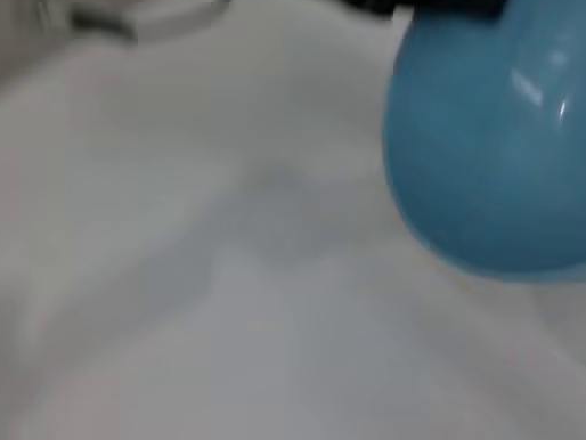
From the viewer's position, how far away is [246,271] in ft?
1.433

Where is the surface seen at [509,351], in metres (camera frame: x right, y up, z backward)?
(0.106, -0.064, -0.342)

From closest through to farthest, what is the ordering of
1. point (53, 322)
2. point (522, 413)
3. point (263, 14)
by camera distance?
point (522, 413) < point (53, 322) < point (263, 14)

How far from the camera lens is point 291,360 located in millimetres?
380

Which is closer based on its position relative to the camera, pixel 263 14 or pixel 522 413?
pixel 522 413

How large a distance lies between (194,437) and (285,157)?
213mm

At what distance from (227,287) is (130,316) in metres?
0.067

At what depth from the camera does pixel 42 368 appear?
1.439ft

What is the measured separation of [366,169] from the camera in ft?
1.524

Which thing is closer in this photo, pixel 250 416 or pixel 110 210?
pixel 250 416

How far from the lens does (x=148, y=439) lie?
0.377m

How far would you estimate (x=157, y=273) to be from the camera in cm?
46.2

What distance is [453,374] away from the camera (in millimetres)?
344

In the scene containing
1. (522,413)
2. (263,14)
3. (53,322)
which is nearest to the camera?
(522,413)

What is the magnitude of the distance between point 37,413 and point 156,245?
0.427ft

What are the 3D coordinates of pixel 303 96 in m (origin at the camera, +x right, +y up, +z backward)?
(0.009, 0.099, -0.548)

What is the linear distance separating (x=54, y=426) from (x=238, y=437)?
119mm

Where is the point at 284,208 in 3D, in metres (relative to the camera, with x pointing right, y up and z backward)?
(-0.006, 0.008, -0.466)

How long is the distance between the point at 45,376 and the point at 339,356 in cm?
19.0

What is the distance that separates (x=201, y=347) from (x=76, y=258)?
0.147 metres

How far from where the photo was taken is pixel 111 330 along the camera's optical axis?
0.441 metres

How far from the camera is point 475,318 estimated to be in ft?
1.184
